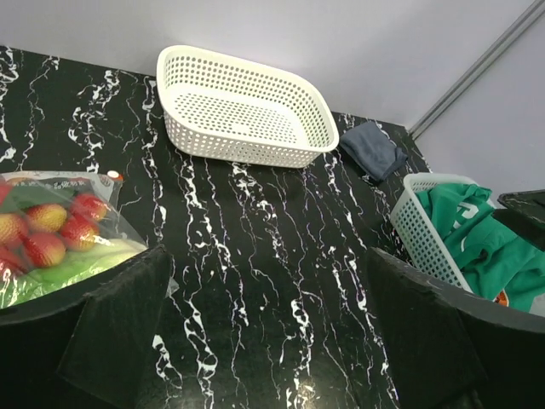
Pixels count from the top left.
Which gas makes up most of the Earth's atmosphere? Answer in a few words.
Nitrogen gas
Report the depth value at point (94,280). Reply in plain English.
The camera is 9.7 cm from point (94,280).
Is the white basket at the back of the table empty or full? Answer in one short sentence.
The white basket at the back is empty.
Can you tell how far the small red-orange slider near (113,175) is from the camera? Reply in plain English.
It's roughly 49.7 cm from the lens.
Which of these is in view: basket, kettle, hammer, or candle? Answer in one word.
Basket
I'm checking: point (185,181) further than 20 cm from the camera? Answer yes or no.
Yes
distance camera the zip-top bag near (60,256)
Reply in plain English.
It's roughly 33.0 cm from the lens.
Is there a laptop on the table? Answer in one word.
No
